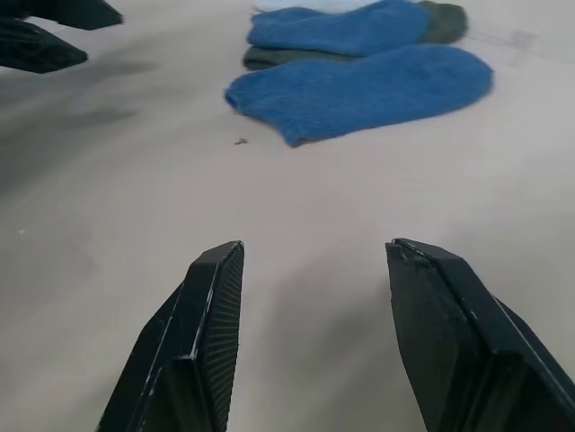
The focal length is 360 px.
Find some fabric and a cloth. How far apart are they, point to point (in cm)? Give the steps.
Fabric: pixel (314, 99), depth: about 23.5 cm
Cloth: pixel (258, 58), depth: about 29.8 cm
Offset in the image plane: about 6.9 cm
Depth offset = 29.8 - 23.5 = 6.3 cm
Straight-line distance = sqrt(offset in the image plane^2 + depth offset^2) = sqrt(6.9^2 + 6.3^2) = 9.3 cm
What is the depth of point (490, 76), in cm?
22.7
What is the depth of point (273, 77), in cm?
25.7
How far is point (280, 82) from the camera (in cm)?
25.4
